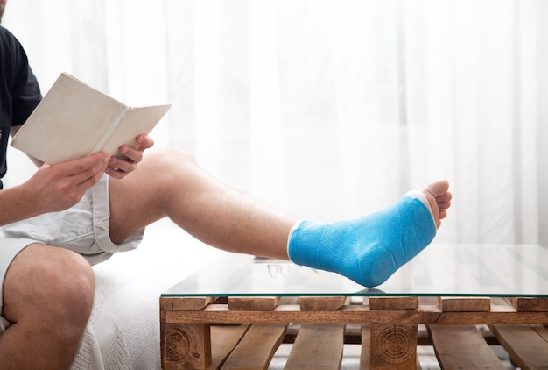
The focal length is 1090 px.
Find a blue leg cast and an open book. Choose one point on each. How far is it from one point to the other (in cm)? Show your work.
Blue leg cast: at (365, 243), depth ≈ 197.1 cm
Open book: at (81, 124), depth ≈ 183.4 cm
Gap in the image plane ≈ 53.2 cm
Depth gap = 197.1 − 183.4 = 13.7 cm
Total distance = √(gap in the image plane² + depth gap²) = √(53.2² + 13.7²) = 54.9 cm
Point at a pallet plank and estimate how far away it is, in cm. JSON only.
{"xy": [465, 304], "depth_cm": 188.6}
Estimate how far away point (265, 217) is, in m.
2.038
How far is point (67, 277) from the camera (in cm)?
186.0
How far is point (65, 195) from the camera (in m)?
1.891
